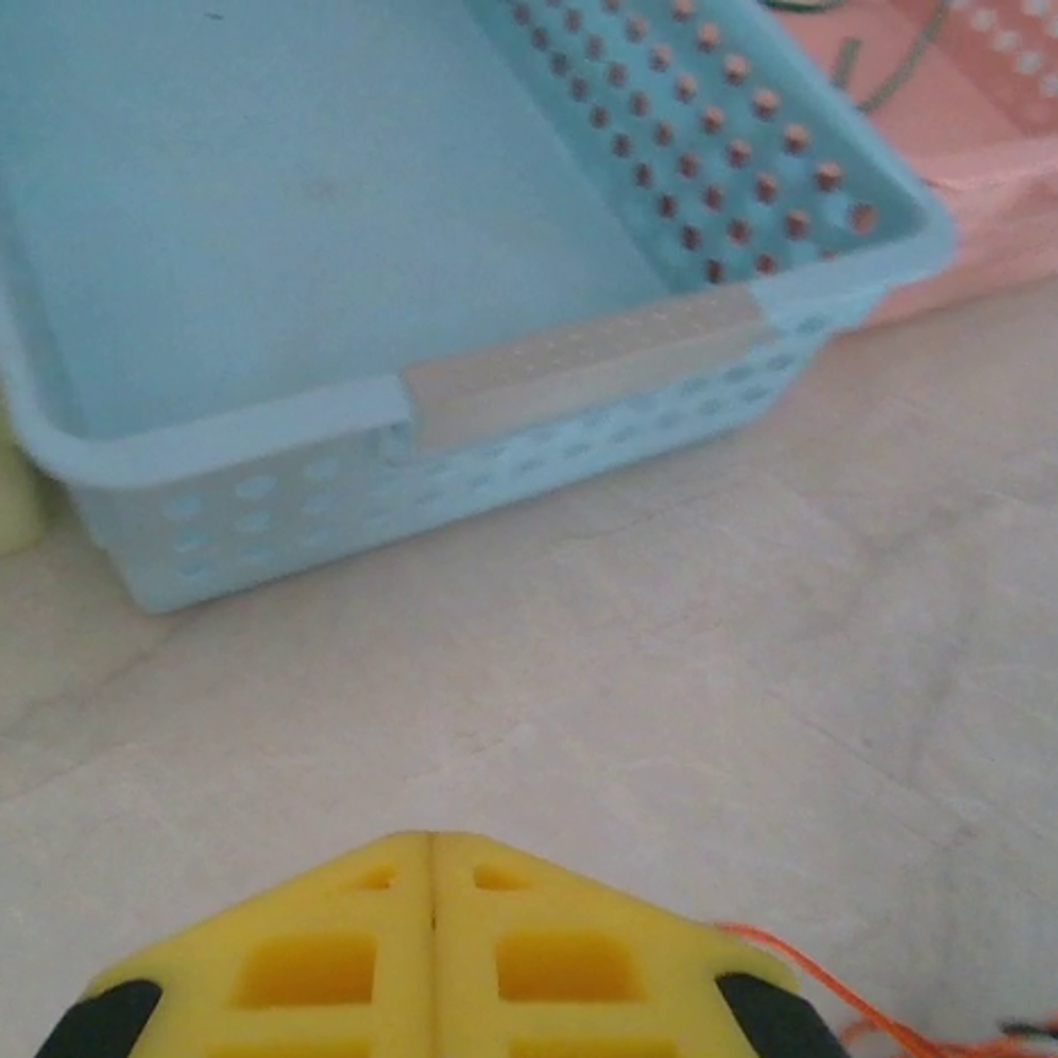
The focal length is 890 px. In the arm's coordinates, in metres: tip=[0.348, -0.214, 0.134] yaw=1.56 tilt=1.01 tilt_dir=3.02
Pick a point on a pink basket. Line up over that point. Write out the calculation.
Pink basket: at (1025, 114)
Where the gripper would land: (339, 988)
Gap right in the image ≈ 0.268 m
Gap up in the image ≈ 0.329 m
Image right, in the arm's axes = (cos(yaw), sin(yaw)) = (cos(1.56), sin(1.56)) = (0.011, 1.000)
Image up, in the arm's axes = (-sin(yaw), cos(yaw)) = (-1.000, 0.011)
Move = gap right · image right + gap up · image up = 0.268 · (0.011, 1.000) + 0.329 · (-1.000, 0.011) = (-0.326, 0.272) m
Goal = tip + move = (0.348, -0.214) + (-0.326, 0.272) = (0.022, 0.058) m
Length of the move = √((-0.326)² + 0.272²) = 0.425 m
Lined up already (within 0.02 m)? 0.425 ≥ 0.02, so no
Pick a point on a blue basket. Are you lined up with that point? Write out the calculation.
Blue basket: at (345, 277)
Where the gripper would land: (339, 988)
Gap right in the image ≈ -0.010 m
Gap up in the image ≈ 0.199 m
Image right, in the arm's axes = (cos(yaw), sin(yaw)) = (cos(1.56), sin(1.56)) = (0.011, 1.000)
Image up, in the arm's axes = (-sin(yaw), cos(yaw)) = (-1.000, 0.011)
Move = gap right · image right + gap up · image up = -0.010 · (0.011, 1.000) + 0.199 · (-1.000, 0.011) = (-0.199, -0.008) m
Goal = tip + move = (0.348, -0.214) + (-0.199, -0.008) = (0.149, -0.222) m
Length of the move = √((-0.199)² + (-0.008)²) = 0.199 m
Lined up (within 0.02 m)? 0.199 ≥ 0.02, so no
